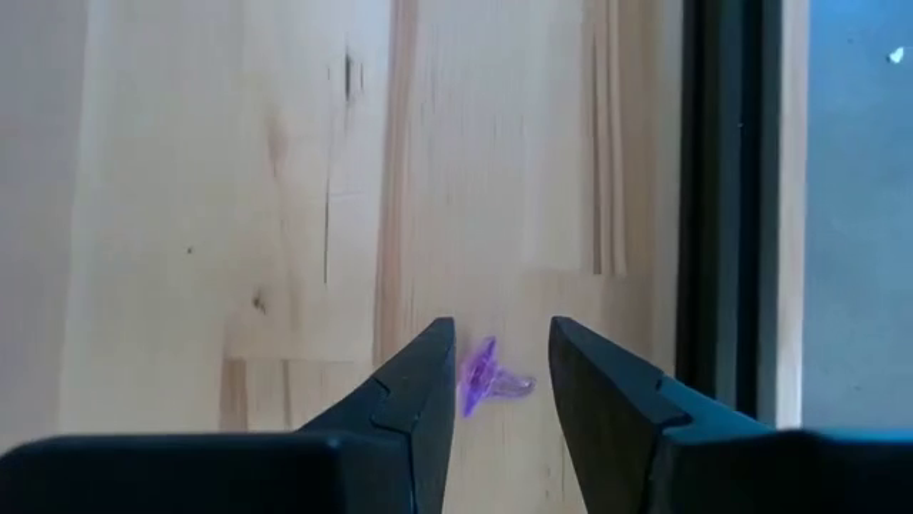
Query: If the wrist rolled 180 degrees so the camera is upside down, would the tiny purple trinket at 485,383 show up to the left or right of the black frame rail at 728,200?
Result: Right
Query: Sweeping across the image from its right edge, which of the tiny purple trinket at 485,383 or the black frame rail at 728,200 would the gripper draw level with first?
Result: The black frame rail
